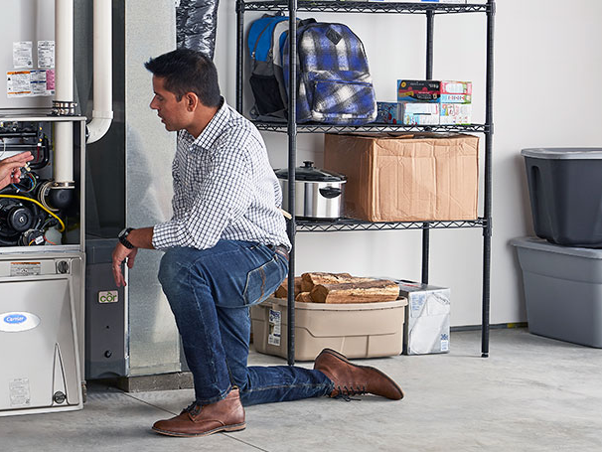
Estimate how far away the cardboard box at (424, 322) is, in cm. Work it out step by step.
Edge pixels: (423, 283), (423, 355)
Real size ≈ 32.7 cm
Size in pixels = 355 − 283 = 72 px
Focal length ≈ 1080 px
Depth = focal length × real size ÷ size in pixels = 1080 × 32.7 ÷ 72 = 490.5 cm
